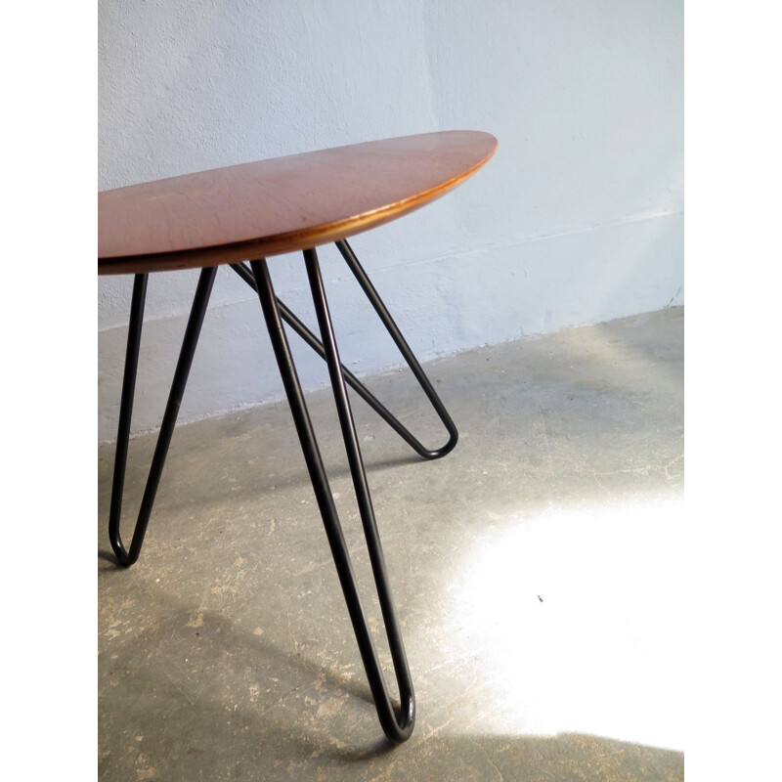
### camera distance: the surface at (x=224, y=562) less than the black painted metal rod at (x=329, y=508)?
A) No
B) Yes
A

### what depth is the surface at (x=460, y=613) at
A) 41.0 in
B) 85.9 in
A

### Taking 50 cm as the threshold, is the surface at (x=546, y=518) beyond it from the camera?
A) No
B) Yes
B

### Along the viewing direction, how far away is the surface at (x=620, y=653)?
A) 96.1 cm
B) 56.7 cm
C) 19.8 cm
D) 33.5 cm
A

